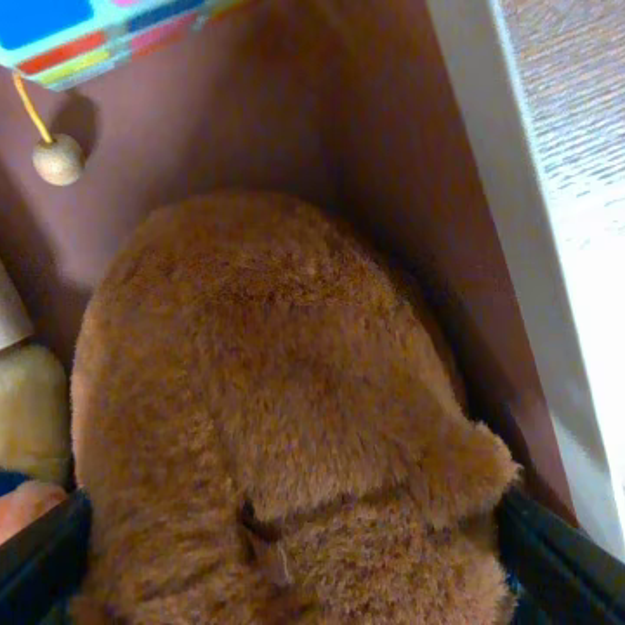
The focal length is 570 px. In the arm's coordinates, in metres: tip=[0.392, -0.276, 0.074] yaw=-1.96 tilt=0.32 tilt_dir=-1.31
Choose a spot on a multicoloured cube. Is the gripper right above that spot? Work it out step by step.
Multicoloured cube: at (61, 40)
Where the gripper would land: (294, 513)
Error right in the image: about -0.033 m
Error up in the image: about 0.075 m
Image right, in the arm's axes = (cos(yaw), sin(yaw)) = (cos(-1.96), sin(-1.96)) = (-0.379, -0.925)
Image up, in the arm's axes = (-sin(yaw), cos(yaw)) = (0.925, -0.379)
Move = error right * image right + error up * image up = -0.033 * (-0.379, -0.925) + 0.075 * (0.925, -0.379) = (0.082, 0.002) m
Goal = tip + move = (0.392, -0.276) + (0.082, 0.002) = (0.474, -0.274) m
Length of the move = sqrt(0.082^2 + 0.002^2) = 0.082 m
Lined up (within 0.02 m)? 0.082 >= 0.02, so no
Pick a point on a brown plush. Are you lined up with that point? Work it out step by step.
Brown plush: at (292, 474)
Where the gripper would land: (294, 513)
Error right in the image: about -0.004 m
Error up in the image: about 0.016 m
Image right, in the arm's axes = (cos(yaw), sin(yaw)) = (cos(-1.96), sin(-1.96)) = (-0.379, -0.925)
Image up, in the arm's axes = (-sin(yaw), cos(yaw)) = (0.925, -0.379)
Move = error right * image right + error up * image up = -0.004 * (-0.379, -0.925) + 0.016 * (0.925, -0.379) = (0.016, -0.002) m
Goal = tip + move = (0.392, -0.276) + (0.016, -0.002) = (0.408, -0.278) m
Length of the move = sqrt(0.016^2 + (-0.002)^2) = 0.016 m
Lined up (within 0.02 m)? 0.016 < 0.02, so yes
